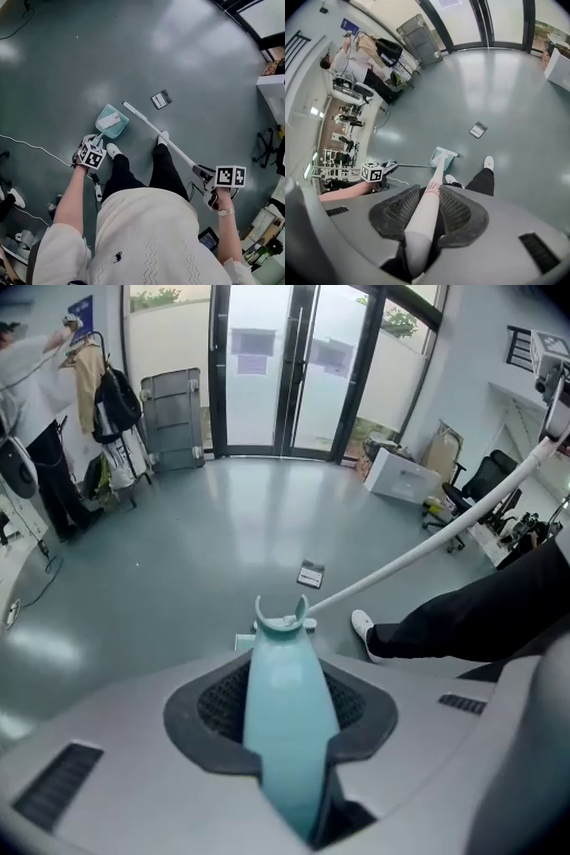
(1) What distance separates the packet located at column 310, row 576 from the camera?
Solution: Around 1.01 m
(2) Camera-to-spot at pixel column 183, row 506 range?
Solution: Around 1.22 m
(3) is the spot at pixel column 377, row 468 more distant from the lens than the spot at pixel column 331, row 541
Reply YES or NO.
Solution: YES
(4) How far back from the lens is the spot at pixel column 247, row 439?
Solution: Around 1.81 m
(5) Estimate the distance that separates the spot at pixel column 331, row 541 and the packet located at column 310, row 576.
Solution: Around 0.38 m
